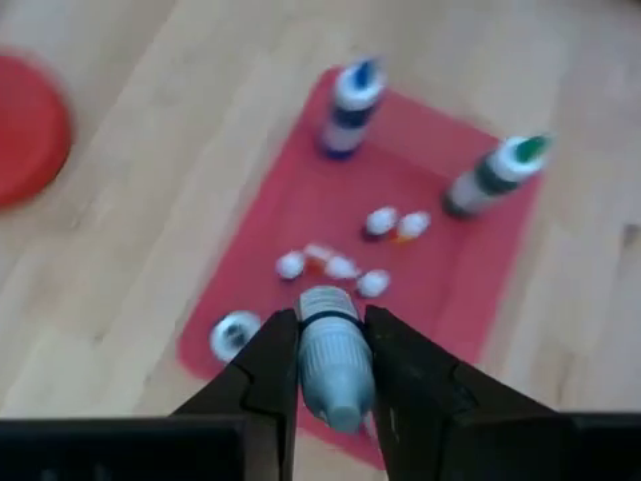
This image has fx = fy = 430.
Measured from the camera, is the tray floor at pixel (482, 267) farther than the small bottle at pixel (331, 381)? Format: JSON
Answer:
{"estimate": true}
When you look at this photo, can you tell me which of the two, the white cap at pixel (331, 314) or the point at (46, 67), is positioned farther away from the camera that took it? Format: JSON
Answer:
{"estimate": "point at (46, 67)"}
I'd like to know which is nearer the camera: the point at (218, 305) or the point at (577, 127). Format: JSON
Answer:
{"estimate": "point at (218, 305)"}
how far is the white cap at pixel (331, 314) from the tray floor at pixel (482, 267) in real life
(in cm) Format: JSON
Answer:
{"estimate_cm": 31.9}
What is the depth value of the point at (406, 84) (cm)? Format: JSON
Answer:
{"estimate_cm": 42.4}
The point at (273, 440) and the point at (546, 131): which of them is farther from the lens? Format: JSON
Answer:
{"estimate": "point at (546, 131)"}
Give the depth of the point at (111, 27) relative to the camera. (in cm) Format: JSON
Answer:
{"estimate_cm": 39.3}
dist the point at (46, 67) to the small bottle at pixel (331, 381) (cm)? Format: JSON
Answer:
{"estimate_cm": 42.8}
